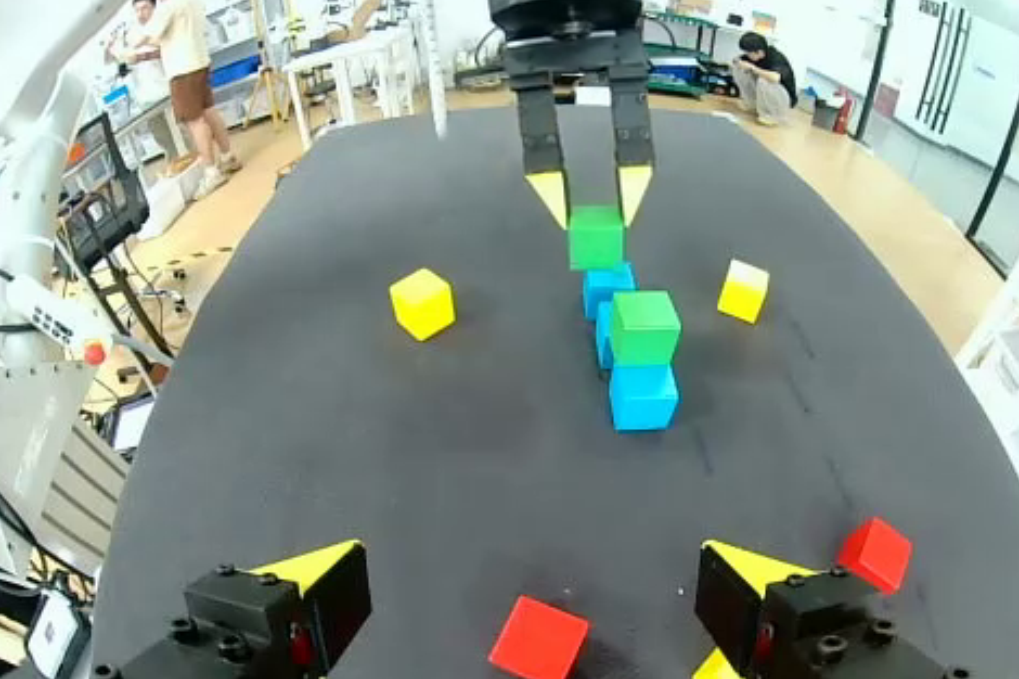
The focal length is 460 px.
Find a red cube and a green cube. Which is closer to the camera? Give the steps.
Red cube: pixel (543, 636), depth ≈ 15.8 cm
Green cube: pixel (645, 315), depth ≈ 22.9 cm
Comparison: 15.8 < 22.9
Closer: red cube
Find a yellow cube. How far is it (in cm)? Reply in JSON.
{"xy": [421, 300], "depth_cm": 27.7}
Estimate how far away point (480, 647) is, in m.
0.18
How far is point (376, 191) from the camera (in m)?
0.44
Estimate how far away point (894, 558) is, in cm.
17.0
